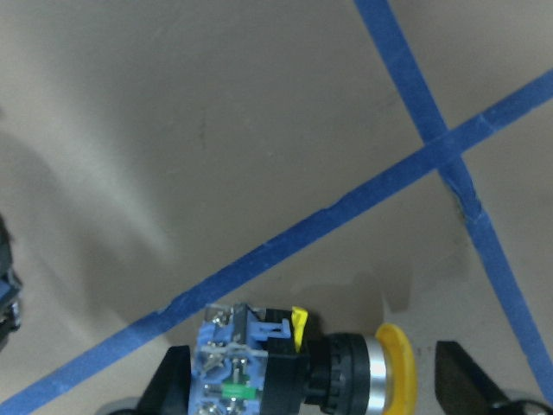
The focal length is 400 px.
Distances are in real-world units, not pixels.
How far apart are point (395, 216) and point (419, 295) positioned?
3.6cm

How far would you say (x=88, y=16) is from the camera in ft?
0.41

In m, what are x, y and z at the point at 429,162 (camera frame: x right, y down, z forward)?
(0.056, -0.017, 0.149)

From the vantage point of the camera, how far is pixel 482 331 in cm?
17.2

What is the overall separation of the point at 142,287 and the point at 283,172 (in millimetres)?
68

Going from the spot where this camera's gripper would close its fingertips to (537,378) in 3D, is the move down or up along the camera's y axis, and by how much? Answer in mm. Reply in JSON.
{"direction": "down", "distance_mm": 20}

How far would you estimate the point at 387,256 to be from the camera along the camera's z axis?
157 millimetres

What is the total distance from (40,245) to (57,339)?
38mm

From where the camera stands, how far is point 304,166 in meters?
0.14

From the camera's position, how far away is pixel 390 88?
5.51 inches

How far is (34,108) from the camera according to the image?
0.13m

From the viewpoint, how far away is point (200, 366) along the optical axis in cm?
13.1

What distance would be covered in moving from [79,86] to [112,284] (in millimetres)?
70

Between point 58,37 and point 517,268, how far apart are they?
189 millimetres

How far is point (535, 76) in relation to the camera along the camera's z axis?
0.476ft

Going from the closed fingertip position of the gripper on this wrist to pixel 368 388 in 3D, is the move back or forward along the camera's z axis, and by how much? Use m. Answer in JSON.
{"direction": "back", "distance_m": 0.027}

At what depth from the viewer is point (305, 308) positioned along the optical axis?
0.521 ft

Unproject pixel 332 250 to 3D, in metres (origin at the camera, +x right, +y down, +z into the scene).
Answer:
(0.020, 0.016, 0.154)

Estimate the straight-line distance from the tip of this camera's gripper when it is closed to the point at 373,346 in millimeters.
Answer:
30

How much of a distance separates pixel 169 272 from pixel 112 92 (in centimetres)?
6.6

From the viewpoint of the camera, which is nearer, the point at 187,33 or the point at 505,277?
the point at 187,33

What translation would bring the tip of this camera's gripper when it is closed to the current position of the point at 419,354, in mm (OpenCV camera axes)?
(48, 5, 11)

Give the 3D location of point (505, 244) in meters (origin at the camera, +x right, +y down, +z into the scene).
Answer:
(0.092, 0.014, 0.162)

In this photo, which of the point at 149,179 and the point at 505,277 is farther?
the point at 505,277

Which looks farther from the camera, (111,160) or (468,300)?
(468,300)
